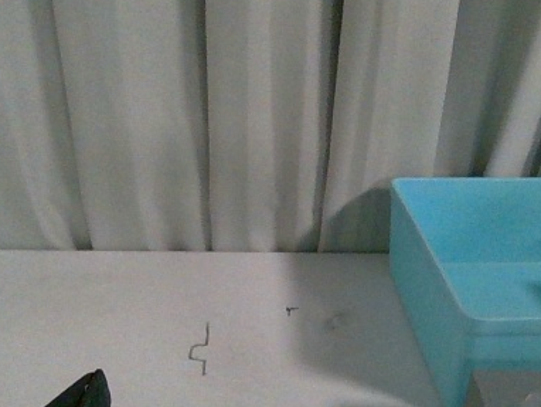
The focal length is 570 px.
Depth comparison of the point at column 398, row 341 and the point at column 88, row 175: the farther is the point at column 88, row 175.
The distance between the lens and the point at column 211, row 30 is 510 millimeters.
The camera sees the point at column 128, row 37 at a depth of 514 millimeters.
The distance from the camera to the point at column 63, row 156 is 586 millimeters.
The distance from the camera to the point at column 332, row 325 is 521 millimeters.
